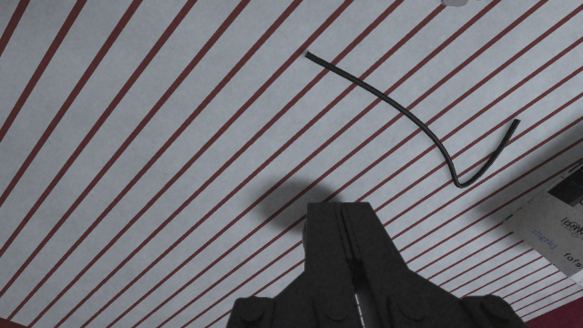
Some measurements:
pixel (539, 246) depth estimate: 23.7 centimetres.
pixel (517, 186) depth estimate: 25.3 centimetres.
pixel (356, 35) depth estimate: 17.9 centimetres.
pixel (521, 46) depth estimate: 18.9 centimetres.
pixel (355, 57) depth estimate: 18.6 centimetres.
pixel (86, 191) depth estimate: 22.6 centimetres.
